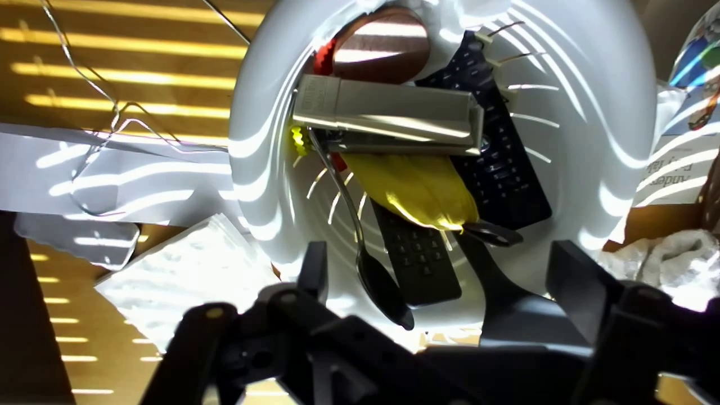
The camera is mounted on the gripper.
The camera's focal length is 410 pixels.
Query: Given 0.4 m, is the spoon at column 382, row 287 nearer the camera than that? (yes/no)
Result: Yes
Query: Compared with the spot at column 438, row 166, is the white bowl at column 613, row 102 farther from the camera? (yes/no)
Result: No
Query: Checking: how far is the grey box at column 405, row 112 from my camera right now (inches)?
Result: 10.9 in
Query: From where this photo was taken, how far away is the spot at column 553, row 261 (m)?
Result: 0.157 m
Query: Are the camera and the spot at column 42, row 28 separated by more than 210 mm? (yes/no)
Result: Yes
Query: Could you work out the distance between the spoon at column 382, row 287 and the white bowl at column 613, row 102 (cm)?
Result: 19.3 cm
